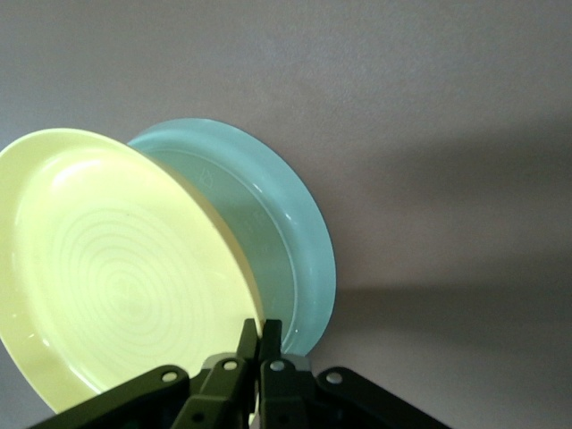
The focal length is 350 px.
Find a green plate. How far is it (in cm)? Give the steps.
Pixel: (286, 242)
Endpoints: (183, 119), (330, 317)
Size in pixels = sqrt((330 - 183)^2 + (317 - 119)^2) = 247 px
Physical size ≈ 14.5 cm
Distance = focal length * physical size / size in pixels = 350 * 14.5 / 247 = 20.5 cm
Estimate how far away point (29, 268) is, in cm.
21.4
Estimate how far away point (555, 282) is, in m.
0.157
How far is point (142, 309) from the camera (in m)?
0.197
